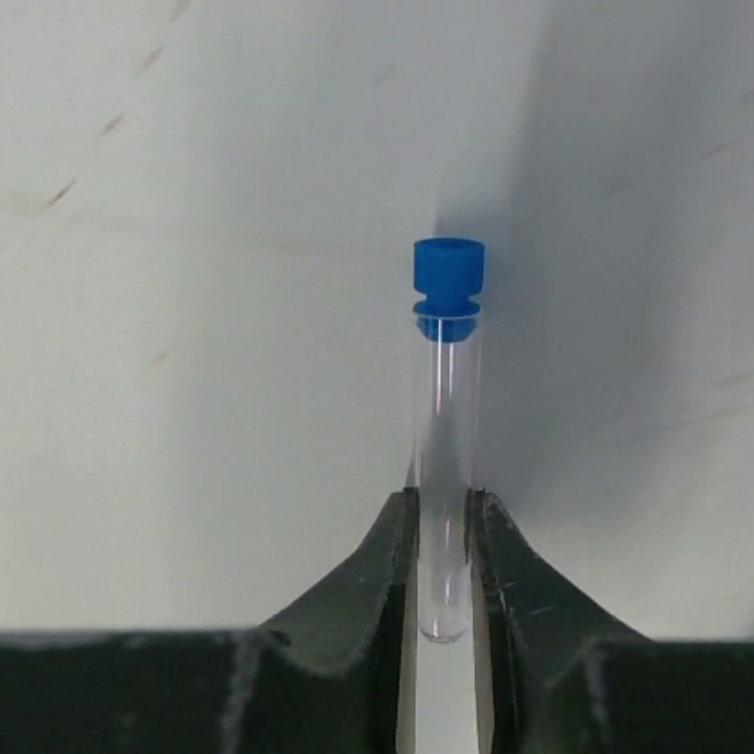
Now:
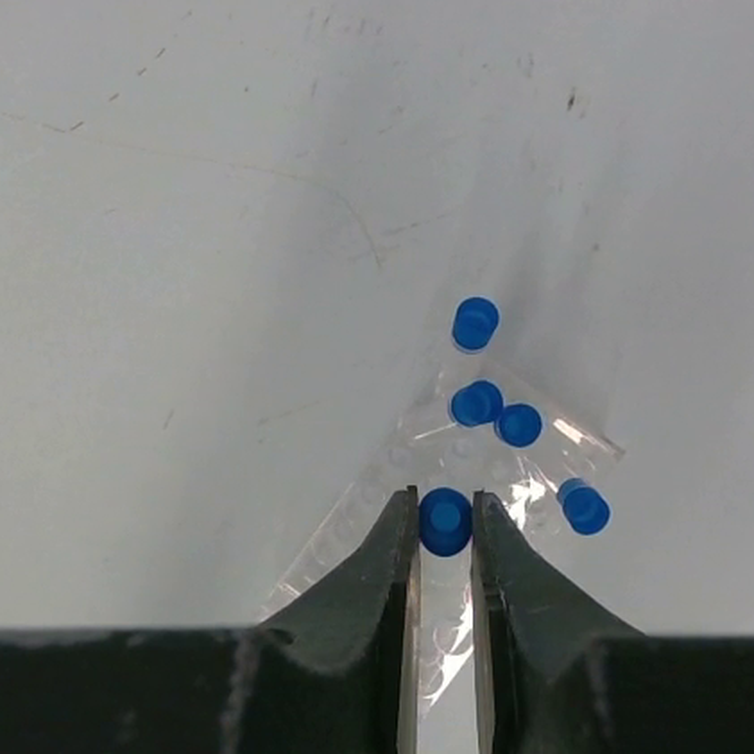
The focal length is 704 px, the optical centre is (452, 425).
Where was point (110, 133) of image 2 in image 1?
[126, 197]
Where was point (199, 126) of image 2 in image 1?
[299, 165]
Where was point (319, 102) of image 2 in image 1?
[569, 81]
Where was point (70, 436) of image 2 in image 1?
hidden
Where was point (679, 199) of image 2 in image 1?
out of view
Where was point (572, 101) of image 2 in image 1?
out of view
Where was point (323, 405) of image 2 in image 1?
hidden
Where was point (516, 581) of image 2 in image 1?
on the gripper
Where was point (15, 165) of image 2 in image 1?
out of view
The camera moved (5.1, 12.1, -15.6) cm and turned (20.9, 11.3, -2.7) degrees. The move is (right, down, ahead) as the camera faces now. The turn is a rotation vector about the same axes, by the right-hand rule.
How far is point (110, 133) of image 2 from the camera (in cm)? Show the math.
Same point in image 1: (126, 197)
Lens distortion: small
With the camera's turn undone = (126, 197) rotated by (-20.9, -11.3, 2.7) degrees = (-32, 432)
Shift in y = 432 - 133 = 299 px
Pixels from centre = 432 - 425 = 7 px
Depth = (focal length * move down - pixels from centre * move ahead) / shift = (704 * 12.1 - 7 * (-15.6)) / 299 = (8518.4 - (-109.2)) / 299 = 8627.6 / 299 = 28.9 cm
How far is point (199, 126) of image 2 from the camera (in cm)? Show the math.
Same point in image 1: (299, 165)
Lens distortion: small
With the camera's turn undone = (299, 165) rotated by (-20.9, -11.3, 2.7) degrees = (166, 416)
Shift in y = 416 - 126 = 290 px
Pixels from centre = 416 - 425 = -9 px
Depth = (focal length * move down - pixels from centre * move ahead) / shift = (704 * 12.1 - (-9) * (-15.6)) / 290 = (8518.4 - 140.4) / 290 = 8378 / 290 = 28.9 cm
